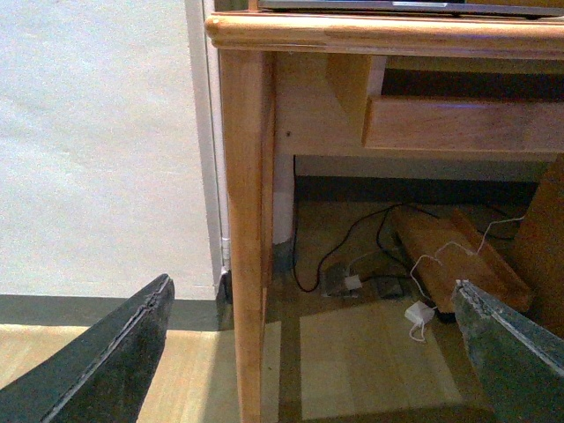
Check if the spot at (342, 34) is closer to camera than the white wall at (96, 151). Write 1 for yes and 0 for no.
1

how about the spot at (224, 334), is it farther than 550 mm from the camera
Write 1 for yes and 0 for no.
1

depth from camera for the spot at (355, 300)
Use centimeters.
102.9

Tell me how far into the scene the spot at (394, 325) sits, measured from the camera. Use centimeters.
95.0

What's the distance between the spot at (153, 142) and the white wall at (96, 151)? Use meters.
0.114

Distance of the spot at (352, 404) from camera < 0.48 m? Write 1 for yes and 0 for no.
0

